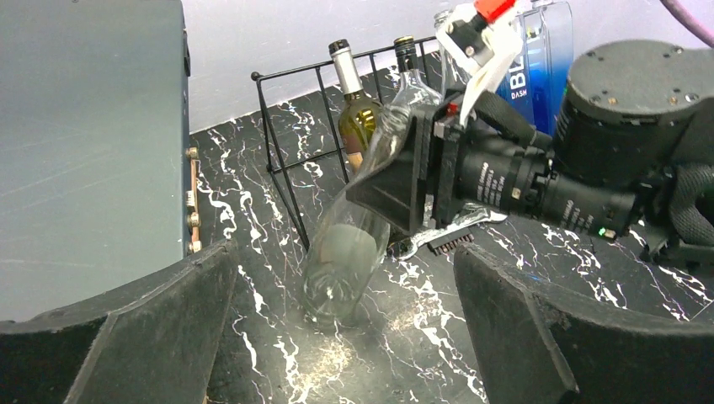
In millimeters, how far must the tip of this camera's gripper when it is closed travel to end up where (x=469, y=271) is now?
49

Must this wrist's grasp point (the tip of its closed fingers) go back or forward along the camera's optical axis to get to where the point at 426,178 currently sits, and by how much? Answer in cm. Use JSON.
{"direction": "forward", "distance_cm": 10.4}

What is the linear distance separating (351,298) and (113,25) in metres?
0.372

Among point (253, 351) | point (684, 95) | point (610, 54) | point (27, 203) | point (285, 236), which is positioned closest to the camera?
point (684, 95)

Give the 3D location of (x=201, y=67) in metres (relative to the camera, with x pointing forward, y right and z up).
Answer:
(0.604, -0.248, 0.230)

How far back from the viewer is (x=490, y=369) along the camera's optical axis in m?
0.115

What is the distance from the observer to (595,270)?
577mm

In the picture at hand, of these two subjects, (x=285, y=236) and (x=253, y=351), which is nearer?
(x=253, y=351)

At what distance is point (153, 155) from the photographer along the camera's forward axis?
272 millimetres

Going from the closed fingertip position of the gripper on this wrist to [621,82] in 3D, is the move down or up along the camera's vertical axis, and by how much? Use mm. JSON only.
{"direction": "up", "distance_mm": 74}

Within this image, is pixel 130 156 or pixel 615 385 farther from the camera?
pixel 130 156

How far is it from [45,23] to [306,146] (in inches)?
15.87

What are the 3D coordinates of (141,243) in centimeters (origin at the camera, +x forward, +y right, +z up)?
(23.2, -13.5, -2.4)

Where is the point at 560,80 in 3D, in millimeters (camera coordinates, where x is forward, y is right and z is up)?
(584, 340, 203)

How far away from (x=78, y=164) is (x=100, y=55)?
0.129 m

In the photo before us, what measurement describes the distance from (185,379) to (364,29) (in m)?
0.741

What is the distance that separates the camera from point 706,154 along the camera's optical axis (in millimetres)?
176

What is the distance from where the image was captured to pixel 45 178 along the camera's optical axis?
0.247 m

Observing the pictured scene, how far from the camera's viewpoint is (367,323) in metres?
0.512

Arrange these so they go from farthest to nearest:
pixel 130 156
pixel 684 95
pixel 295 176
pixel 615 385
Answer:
pixel 295 176 → pixel 130 156 → pixel 684 95 → pixel 615 385

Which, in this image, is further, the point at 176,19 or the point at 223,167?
the point at 223,167

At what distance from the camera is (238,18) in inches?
22.64

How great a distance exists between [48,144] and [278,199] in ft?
1.201

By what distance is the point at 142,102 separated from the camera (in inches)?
11.83

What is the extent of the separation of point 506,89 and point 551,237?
257 millimetres

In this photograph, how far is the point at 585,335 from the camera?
71 millimetres

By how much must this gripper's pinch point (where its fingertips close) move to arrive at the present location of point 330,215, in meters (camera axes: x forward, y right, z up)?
(0.220, -0.018, 0.007)
